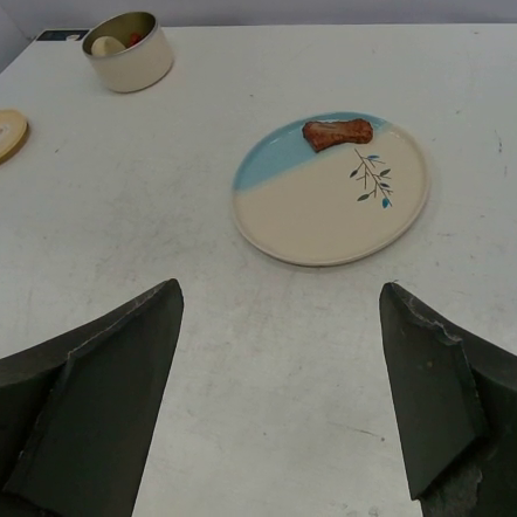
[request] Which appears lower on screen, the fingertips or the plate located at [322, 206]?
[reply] the fingertips
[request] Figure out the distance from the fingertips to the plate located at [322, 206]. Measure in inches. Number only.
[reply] 12.7
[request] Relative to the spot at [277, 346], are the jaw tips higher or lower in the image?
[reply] higher
